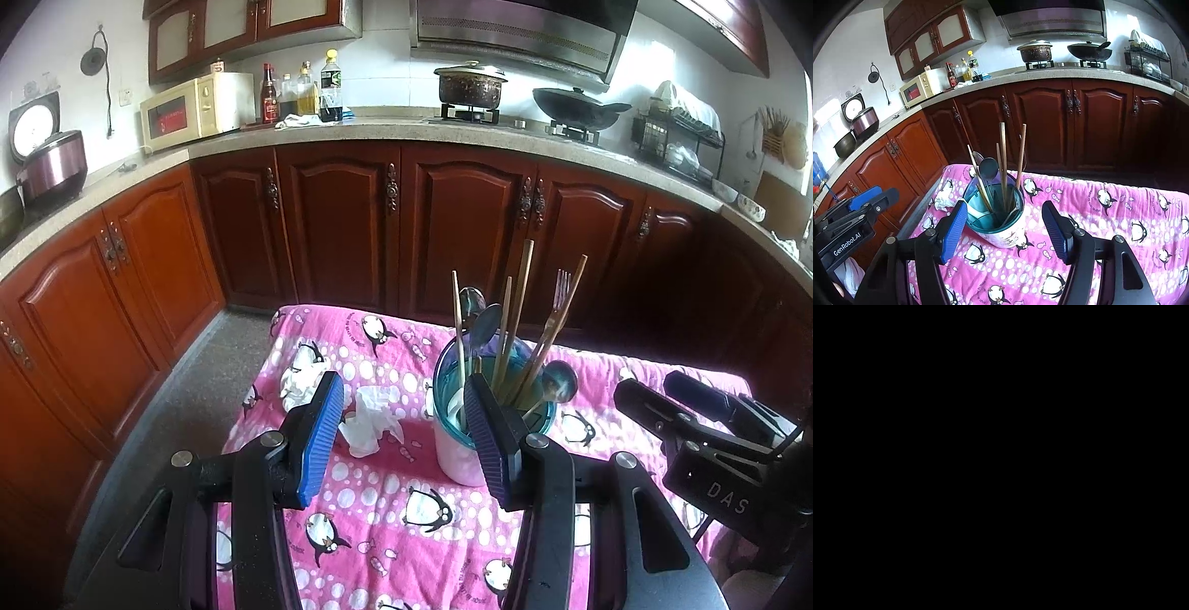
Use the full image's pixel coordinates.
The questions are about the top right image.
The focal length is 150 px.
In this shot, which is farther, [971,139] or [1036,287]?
[971,139]

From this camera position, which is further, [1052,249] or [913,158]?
[913,158]

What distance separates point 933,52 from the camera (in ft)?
3.07

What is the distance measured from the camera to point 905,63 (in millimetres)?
1056

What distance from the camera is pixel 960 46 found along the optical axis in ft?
2.98

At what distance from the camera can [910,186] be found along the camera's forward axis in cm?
103.9

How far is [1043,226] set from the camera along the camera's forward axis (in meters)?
0.31

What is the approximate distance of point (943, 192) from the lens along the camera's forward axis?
432 mm

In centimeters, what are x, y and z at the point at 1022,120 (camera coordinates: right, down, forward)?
(13.3, -30.2, 89.4)

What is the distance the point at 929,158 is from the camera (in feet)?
4.00

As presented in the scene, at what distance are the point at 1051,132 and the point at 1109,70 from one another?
0.57 m

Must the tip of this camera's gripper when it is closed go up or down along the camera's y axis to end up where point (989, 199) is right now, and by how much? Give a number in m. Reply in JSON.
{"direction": "down", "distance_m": 0.032}

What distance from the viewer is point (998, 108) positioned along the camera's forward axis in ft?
2.95

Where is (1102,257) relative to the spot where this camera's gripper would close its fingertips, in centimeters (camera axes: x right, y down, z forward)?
(5.9, 1.8, -7.1)

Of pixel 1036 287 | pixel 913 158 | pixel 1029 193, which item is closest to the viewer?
pixel 1036 287

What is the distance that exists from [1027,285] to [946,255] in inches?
9.89

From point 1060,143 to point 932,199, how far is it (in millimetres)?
821

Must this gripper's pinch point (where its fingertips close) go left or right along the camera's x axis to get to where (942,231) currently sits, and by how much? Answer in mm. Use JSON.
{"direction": "left", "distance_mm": 35}

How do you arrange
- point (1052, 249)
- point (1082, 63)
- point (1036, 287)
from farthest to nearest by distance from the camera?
point (1082, 63) > point (1052, 249) > point (1036, 287)

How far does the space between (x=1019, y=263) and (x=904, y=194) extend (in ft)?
3.66

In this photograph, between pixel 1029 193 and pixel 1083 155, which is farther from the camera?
pixel 1083 155

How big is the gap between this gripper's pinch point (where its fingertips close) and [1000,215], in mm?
154

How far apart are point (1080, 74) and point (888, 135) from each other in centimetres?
131.0

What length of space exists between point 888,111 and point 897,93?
26.1 centimetres

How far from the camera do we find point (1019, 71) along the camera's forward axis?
1.12 m

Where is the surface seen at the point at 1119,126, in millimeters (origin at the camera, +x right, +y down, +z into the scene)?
(726, -250, 656)

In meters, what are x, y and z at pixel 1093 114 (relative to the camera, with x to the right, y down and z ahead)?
(0.538, -0.309, 0.690)
